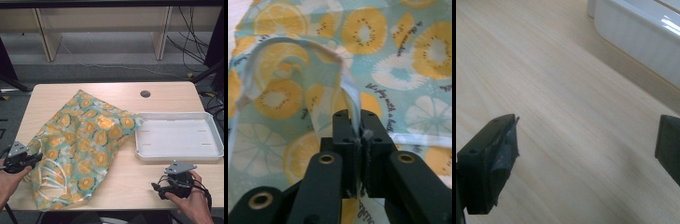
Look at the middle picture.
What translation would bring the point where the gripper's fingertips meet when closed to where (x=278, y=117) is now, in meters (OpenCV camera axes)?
(-0.057, -0.003, 0.048)

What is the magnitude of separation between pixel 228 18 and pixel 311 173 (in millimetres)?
245

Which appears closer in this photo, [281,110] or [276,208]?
[276,208]

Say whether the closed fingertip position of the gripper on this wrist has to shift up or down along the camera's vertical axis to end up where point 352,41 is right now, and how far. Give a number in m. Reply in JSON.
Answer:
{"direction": "up", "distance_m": 0.072}

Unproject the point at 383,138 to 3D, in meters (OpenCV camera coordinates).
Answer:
(0.017, 0.011, 0.082)

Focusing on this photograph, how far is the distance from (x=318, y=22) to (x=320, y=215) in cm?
17.3

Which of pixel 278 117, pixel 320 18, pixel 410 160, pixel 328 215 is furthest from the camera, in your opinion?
pixel 320 18

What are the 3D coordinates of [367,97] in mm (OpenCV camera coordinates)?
(21, -11, 156)

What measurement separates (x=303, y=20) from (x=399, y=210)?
0.172 m

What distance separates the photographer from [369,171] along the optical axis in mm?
79

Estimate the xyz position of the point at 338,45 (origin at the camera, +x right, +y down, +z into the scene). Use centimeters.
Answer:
(-0.1, -6.1, 18.6)

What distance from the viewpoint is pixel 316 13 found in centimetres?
18.3

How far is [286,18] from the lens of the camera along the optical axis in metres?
0.182

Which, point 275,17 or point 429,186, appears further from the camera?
point 275,17

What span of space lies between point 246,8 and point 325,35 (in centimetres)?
13.1

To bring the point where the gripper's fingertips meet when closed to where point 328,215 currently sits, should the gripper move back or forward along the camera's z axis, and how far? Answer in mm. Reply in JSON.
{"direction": "back", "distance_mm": 64}

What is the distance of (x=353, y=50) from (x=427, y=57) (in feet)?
0.208

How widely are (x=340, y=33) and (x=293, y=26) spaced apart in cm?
4.3

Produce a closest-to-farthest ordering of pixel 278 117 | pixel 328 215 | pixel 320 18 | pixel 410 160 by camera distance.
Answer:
pixel 328 215
pixel 410 160
pixel 278 117
pixel 320 18

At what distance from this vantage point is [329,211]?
0.165ft

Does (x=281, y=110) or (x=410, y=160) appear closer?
(x=410, y=160)

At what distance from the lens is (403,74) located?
16.9 cm

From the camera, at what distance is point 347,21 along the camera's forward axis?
182 millimetres

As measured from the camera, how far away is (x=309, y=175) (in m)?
0.064

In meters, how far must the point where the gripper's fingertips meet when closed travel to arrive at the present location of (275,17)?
0.133

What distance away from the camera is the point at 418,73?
16.9 centimetres

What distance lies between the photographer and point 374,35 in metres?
0.180
